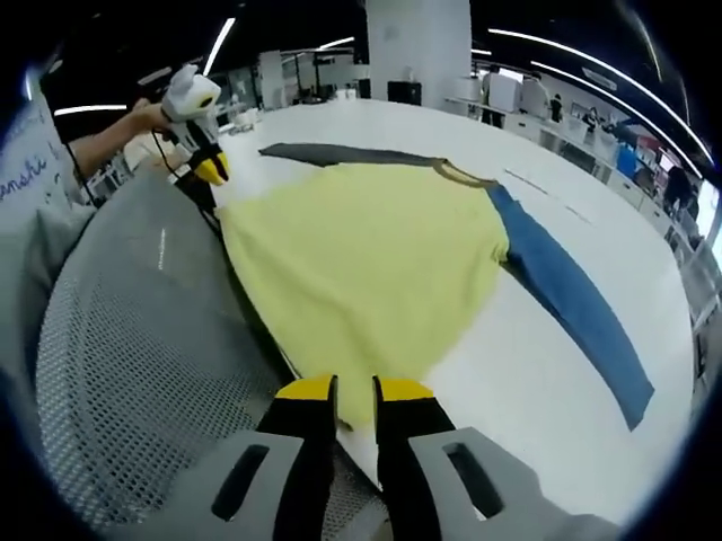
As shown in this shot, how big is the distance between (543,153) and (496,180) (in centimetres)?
57.0

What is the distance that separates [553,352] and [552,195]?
407mm

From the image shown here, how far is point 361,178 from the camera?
0.390 metres

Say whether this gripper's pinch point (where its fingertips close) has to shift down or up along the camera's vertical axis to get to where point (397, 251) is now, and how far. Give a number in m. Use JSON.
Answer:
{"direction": "up", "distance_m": 0.077}

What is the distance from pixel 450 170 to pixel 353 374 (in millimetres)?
415

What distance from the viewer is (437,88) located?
83.57 inches

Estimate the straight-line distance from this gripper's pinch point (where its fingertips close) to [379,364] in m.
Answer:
0.048

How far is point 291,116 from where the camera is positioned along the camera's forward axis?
0.993 meters

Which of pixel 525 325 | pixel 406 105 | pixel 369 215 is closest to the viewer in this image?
pixel 525 325

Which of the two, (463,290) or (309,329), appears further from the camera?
(463,290)

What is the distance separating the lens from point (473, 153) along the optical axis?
510mm

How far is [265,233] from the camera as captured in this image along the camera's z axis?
29.7cm

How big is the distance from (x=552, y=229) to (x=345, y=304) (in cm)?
35.6

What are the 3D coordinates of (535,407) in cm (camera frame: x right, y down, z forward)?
(14.8, 11.2, 13.2)

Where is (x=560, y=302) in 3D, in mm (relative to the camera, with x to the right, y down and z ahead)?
(231, 35, 196)

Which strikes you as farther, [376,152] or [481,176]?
[376,152]

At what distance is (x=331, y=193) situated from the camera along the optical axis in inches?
14.15

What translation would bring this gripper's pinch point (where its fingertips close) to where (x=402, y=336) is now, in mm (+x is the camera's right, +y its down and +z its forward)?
(26, -2, 61)

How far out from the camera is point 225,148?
2.318 ft

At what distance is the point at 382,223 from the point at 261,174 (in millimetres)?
320

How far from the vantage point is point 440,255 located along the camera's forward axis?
254 millimetres

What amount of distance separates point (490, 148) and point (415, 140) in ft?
0.786

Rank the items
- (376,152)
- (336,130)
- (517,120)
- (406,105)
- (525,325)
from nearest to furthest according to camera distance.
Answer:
(525,325) → (376,152) → (336,130) → (406,105) → (517,120)

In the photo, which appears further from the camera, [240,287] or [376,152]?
[376,152]

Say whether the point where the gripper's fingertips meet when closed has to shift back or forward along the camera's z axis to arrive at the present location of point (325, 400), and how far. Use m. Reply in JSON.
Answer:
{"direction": "back", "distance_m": 0.047}

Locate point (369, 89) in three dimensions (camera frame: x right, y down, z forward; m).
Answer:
(0.191, -2.696, 2.779)

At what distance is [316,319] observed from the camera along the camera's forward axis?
20.4 cm
